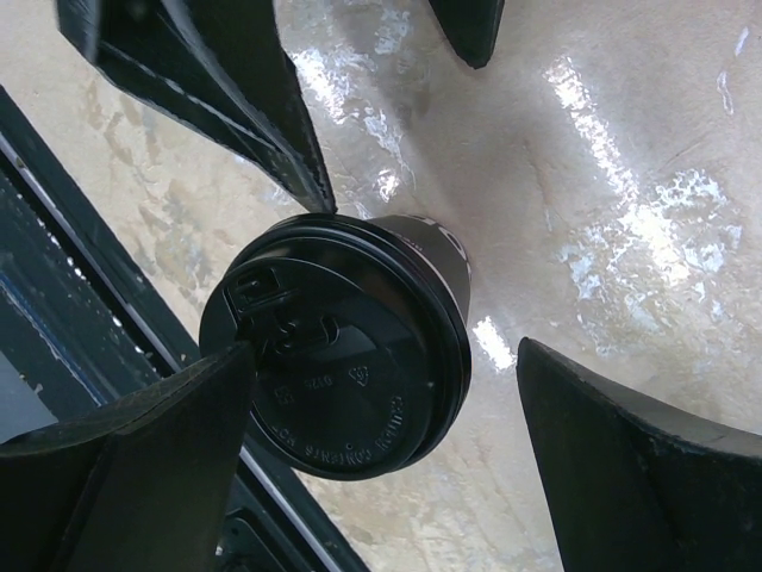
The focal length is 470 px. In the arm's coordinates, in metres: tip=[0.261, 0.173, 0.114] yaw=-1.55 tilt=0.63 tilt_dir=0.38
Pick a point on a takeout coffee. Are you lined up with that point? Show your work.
Takeout coffee: at (344, 371)
Where the gripper would land if lowered straight down: (385, 349)
Error right in the picture ~ -0.010 m
Error up in the picture ~ -0.004 m
Picture right, in the arm's axes = (cos(yaw), sin(yaw)) = (cos(-1.55), sin(-1.55)) = (0.021, -1.000)
Picture up, in the arm's axes = (-sin(yaw), cos(yaw)) = (1.000, 0.021)
Move = error right * picture right + error up * picture up = -0.010 * (0.021, -1.000) + (-0.004) * (1.000, 0.021) = (-0.004, 0.010) m
Goal = tip + move = (0.261, 0.173) + (-0.004, 0.010) = (0.257, 0.183) m
Length of the move = sqrt((-0.004)**2 + 0.010**2) = 0.011 m
Lined up (within 0.02 m)? 0.011 < 0.02, so yes
